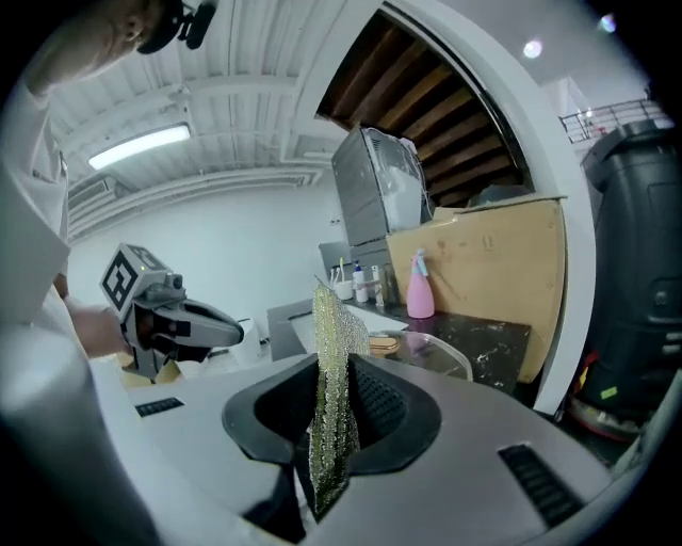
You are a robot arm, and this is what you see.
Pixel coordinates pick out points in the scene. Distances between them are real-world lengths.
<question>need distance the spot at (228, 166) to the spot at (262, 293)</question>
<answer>2.04 m</answer>
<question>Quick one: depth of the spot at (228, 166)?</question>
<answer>1.91 m</answer>
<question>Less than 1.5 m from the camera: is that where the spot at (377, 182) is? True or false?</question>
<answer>True</answer>
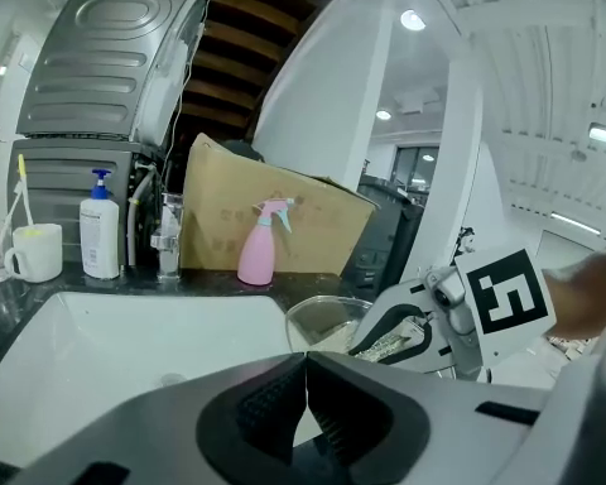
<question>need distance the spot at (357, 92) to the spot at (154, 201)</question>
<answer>1.09 m</answer>
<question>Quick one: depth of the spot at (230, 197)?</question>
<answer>0.41 m</answer>
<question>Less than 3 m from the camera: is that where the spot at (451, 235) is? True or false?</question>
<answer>True</answer>
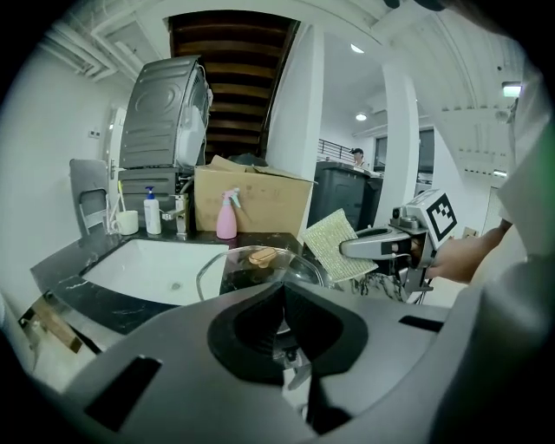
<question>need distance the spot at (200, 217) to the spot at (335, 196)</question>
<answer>0.98 m</answer>
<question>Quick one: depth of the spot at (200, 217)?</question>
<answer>0.55 m</answer>
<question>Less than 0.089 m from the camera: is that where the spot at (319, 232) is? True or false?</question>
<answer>False</answer>
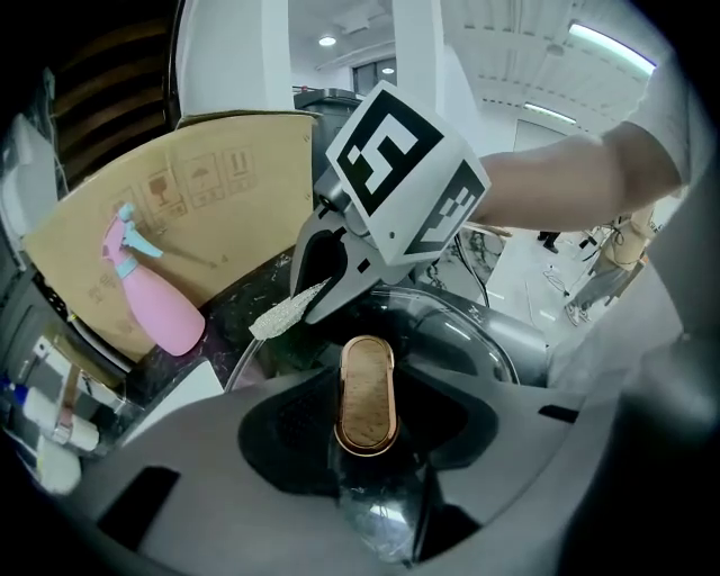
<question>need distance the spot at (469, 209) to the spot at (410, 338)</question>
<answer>0.15 m</answer>
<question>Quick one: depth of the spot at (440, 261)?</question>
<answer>0.68 m</answer>
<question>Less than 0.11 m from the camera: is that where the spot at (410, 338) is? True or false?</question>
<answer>False</answer>
